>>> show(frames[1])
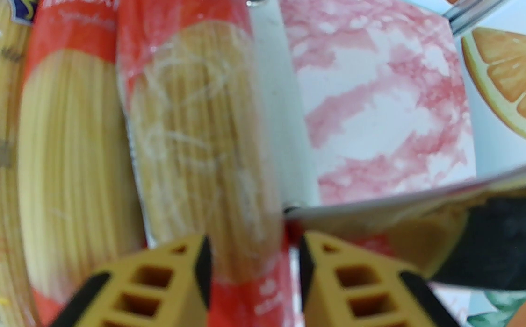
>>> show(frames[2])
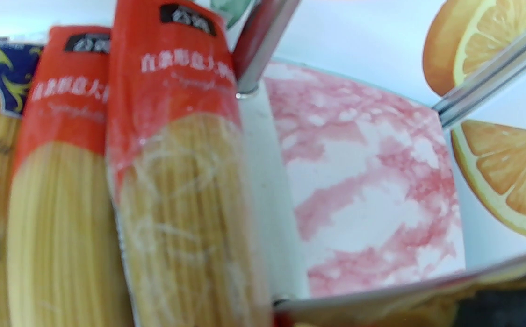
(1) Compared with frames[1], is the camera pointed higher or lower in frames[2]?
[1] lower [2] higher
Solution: 2
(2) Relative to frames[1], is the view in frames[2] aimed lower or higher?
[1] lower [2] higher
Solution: 2
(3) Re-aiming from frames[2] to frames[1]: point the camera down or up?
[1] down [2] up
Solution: 1
